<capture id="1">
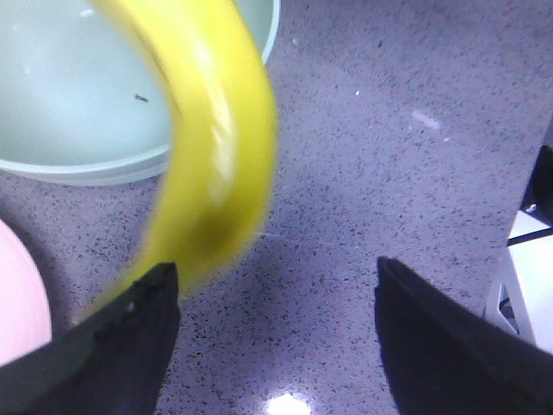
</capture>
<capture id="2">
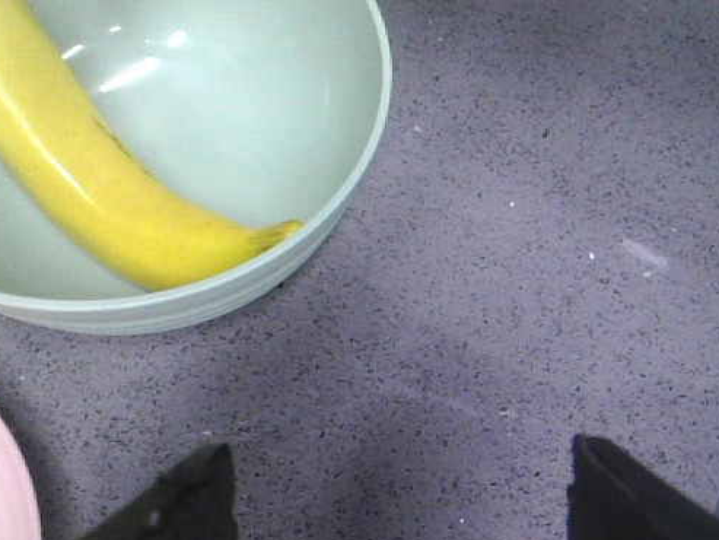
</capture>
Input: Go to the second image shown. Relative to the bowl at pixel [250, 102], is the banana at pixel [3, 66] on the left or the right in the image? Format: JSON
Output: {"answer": "left"}
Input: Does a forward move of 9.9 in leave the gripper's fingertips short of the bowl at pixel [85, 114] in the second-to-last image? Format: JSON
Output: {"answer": false}
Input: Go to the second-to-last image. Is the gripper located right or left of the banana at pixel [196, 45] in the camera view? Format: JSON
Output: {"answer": "right"}
